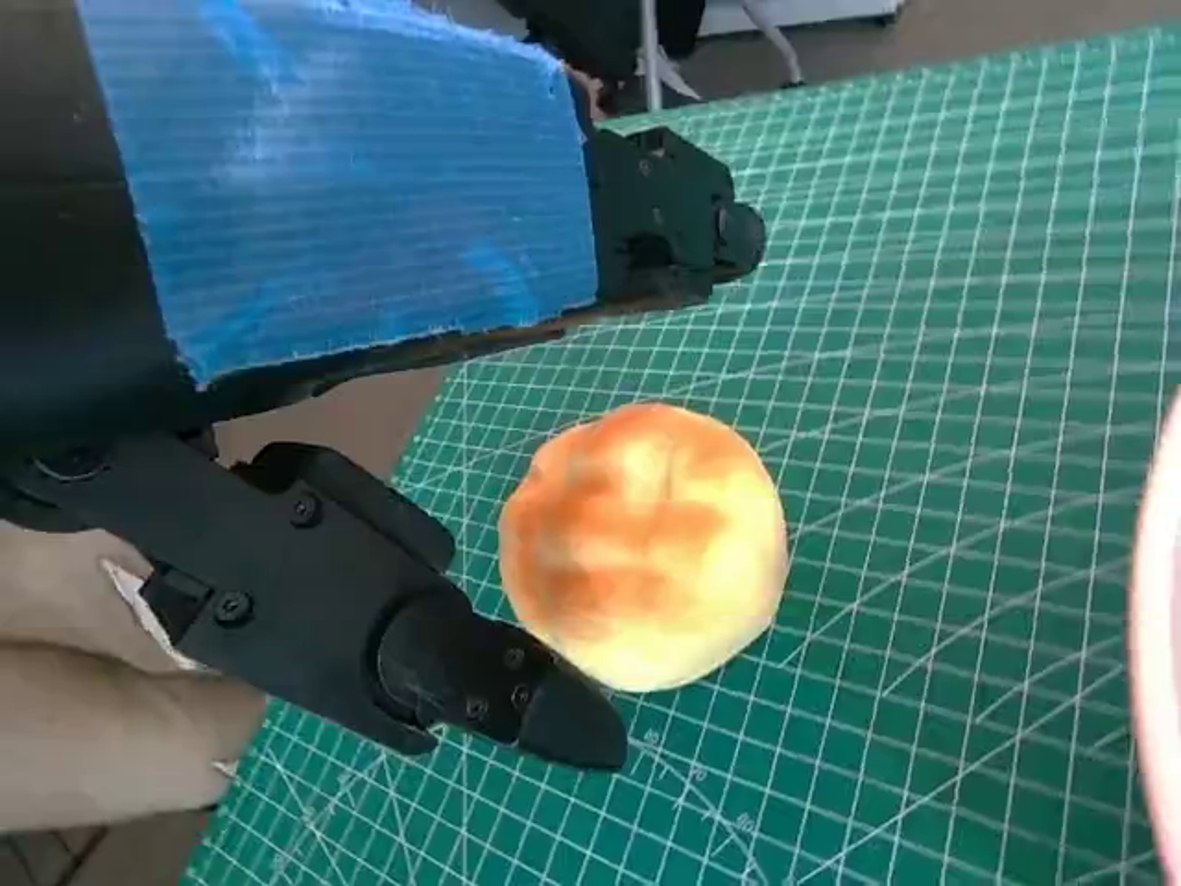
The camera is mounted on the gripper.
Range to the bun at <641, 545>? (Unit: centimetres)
16.6

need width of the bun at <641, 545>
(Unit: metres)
0.072

